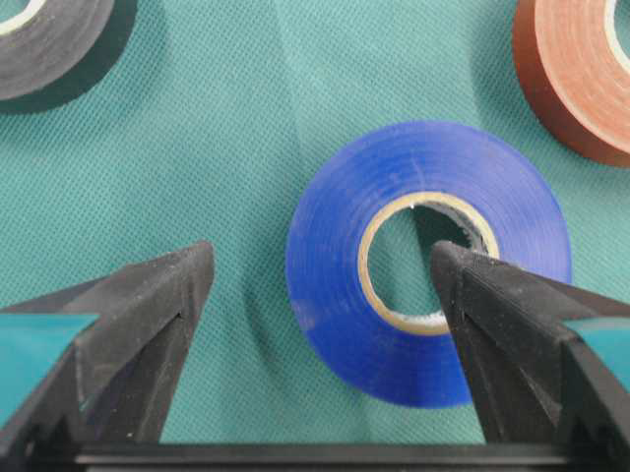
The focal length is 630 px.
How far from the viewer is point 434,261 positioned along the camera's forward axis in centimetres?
16.9

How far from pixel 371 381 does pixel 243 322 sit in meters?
0.042

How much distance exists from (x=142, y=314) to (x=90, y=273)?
69 millimetres

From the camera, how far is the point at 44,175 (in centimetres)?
18.0

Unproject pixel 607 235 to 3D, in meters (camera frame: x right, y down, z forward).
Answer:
(0.088, 0.001, 0.182)

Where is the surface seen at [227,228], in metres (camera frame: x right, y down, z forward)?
(-0.022, -0.001, 0.180)

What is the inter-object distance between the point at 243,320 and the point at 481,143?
0.267 ft

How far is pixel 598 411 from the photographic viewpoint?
86 mm

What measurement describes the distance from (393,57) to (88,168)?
9.4cm

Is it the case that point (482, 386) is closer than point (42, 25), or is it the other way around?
point (482, 386)

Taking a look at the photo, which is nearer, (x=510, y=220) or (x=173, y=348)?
(x=173, y=348)

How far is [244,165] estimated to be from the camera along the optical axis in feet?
0.593

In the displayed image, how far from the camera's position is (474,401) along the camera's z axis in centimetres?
13.9

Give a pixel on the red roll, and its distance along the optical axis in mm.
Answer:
(576, 74), 164 mm

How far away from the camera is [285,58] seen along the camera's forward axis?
0.597 feet

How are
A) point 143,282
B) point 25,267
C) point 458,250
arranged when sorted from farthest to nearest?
point 25,267 → point 458,250 → point 143,282

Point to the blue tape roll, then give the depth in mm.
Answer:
[428,260], 181 mm

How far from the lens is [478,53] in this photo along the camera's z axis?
183 mm

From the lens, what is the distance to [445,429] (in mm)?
180
